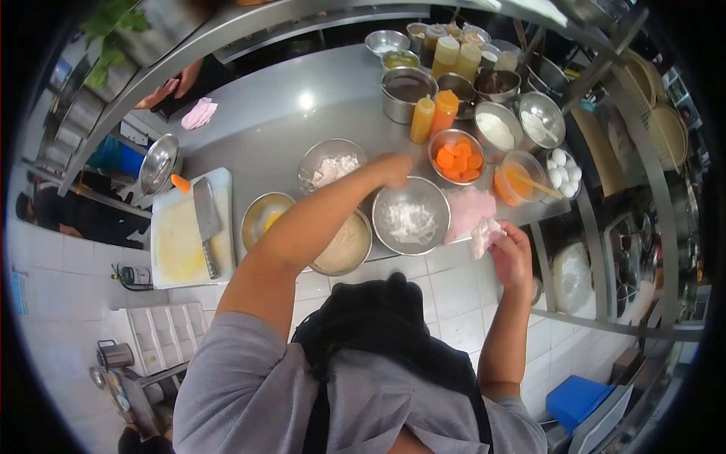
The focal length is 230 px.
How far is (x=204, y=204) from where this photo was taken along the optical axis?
1.898ft

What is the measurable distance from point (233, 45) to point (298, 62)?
101.6 cm

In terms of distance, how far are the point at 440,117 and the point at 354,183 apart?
30.9 centimetres

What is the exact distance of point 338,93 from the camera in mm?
692

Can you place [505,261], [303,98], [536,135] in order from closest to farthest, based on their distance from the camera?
1. [505,261]
2. [536,135]
3. [303,98]

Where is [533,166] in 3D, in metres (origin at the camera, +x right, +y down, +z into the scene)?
(0.488, -0.164, 0.523)

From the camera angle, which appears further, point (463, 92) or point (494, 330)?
point (463, 92)

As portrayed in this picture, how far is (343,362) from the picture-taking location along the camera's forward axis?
25.6 cm

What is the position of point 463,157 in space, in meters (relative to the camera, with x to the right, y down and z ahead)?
(0.263, -0.176, 0.556)

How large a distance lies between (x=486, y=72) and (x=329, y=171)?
553 millimetres

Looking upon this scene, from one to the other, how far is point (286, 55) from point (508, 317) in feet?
7.61

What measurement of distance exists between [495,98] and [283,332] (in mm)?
727

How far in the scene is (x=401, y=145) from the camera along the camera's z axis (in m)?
0.73

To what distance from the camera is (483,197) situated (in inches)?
21.36

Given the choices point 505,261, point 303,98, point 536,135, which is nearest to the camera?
point 505,261

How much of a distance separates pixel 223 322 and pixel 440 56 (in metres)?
0.82

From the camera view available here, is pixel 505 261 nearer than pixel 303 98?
Yes

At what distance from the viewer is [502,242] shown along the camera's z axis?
12.72 inches

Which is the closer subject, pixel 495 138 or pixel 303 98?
pixel 495 138

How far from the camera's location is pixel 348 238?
1.662ft

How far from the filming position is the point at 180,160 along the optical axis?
62.0cm

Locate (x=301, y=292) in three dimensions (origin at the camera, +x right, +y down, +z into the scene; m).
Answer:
(-0.380, 0.423, 1.347)

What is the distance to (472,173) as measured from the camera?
544 millimetres
